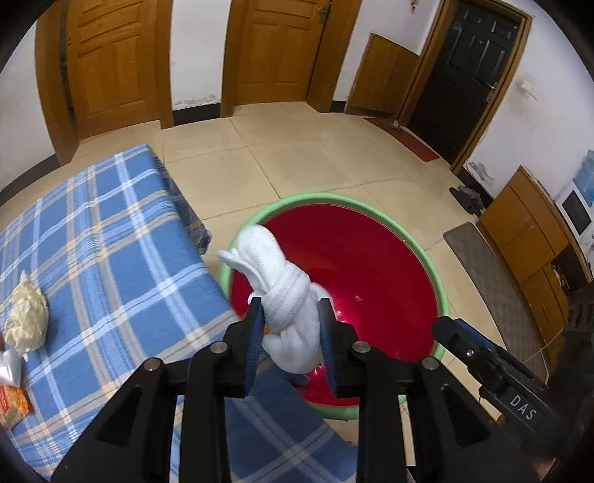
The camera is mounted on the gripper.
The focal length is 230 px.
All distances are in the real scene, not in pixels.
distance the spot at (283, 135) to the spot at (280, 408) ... 154.9 centimetres
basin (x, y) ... (427, 260)
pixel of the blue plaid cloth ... (111, 260)
